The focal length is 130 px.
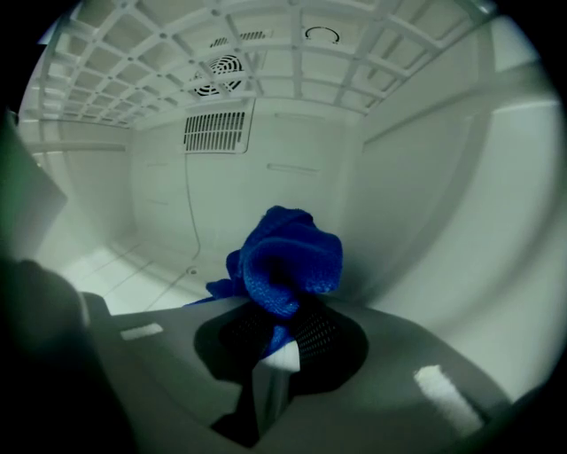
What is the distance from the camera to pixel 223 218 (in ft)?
0.546

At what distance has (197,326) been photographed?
0.046 meters

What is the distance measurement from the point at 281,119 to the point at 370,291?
0.595 ft

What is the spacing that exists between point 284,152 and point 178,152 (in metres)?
0.151

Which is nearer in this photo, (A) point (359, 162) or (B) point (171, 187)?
(A) point (359, 162)

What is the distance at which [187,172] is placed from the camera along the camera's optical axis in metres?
0.153

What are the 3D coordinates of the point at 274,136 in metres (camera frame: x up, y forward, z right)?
(0.097, 0.134, -0.013)

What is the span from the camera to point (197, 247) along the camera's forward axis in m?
0.183

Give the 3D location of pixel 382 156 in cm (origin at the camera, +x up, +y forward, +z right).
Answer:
(5.0, 8.1, 7.2)

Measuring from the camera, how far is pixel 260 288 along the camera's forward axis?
7.5cm

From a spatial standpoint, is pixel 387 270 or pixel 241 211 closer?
pixel 387 270

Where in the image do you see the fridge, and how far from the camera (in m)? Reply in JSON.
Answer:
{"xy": [265, 160], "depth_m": 0.143}

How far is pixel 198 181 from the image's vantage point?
0.155 m

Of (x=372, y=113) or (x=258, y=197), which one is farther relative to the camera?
(x=258, y=197)

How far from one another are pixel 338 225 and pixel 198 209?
185 millimetres

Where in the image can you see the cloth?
(290, 258)

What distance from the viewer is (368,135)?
0.322ft

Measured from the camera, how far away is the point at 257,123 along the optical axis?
13.1 centimetres

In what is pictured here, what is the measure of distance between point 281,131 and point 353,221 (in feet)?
0.402
